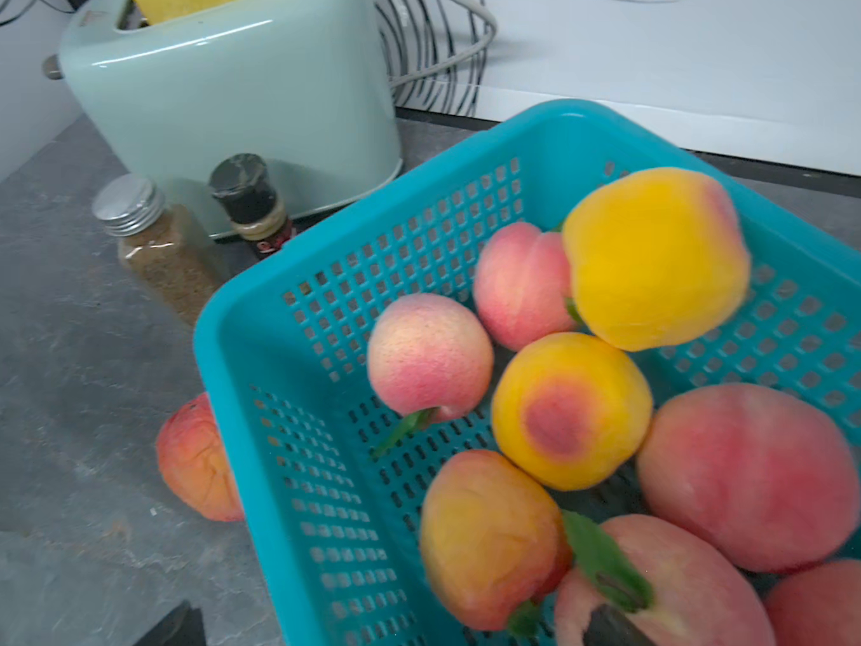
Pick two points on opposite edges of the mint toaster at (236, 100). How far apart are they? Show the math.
Real size ≈ 22.1 cm
Opposite edges: (93, 122), (388, 78)
Apparent size = sqrt((388 - 93)^2 + (122 - 78)^2) = 298 px
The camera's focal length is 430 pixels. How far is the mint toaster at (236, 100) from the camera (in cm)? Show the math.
Distance = focal length * real size / apparent size = 430 * 22.1 / 298 = 31.9 cm
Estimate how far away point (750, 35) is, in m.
0.33
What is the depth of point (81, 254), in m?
0.45
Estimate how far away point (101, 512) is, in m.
0.30
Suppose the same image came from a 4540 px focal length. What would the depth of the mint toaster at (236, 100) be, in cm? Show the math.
Distance = focal length * real size / apparent size = 4540 * 22.1 / 298 = 336.7 cm
